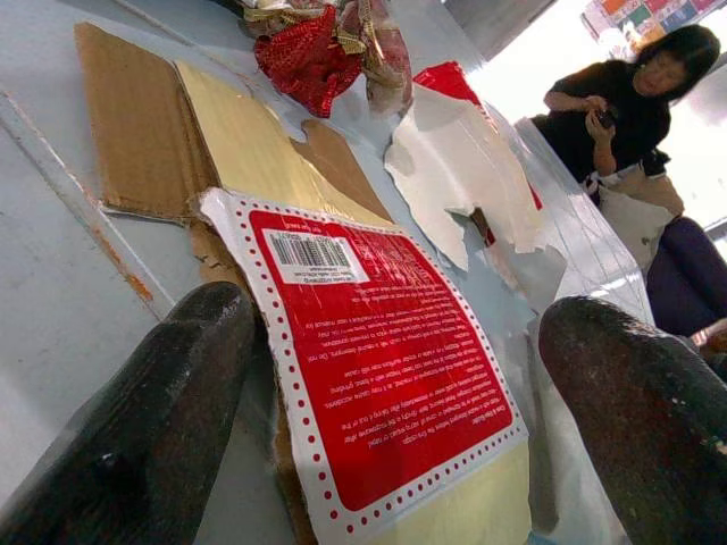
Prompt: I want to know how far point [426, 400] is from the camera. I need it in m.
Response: About 0.126 metres

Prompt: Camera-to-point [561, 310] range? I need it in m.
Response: About 0.096 metres

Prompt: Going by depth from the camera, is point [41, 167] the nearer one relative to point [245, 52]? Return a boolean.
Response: True

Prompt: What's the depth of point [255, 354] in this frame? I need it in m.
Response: About 0.106 metres

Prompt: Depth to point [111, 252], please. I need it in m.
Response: About 0.097 metres

